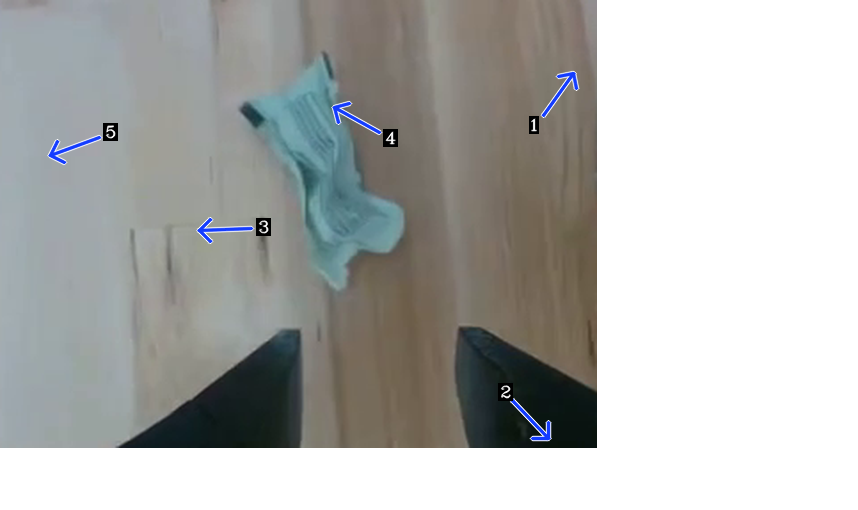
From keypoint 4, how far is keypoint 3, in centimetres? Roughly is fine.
Approximately 5 centimeters
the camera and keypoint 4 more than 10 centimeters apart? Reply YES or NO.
YES
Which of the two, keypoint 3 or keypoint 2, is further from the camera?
Keypoint 3
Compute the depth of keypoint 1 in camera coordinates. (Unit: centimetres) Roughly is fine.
Approximately 16 centimeters
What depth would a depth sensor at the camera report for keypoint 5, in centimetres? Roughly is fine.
Approximately 17 centimeters
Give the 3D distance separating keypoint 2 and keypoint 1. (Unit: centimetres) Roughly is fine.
Approximately 12 centimeters
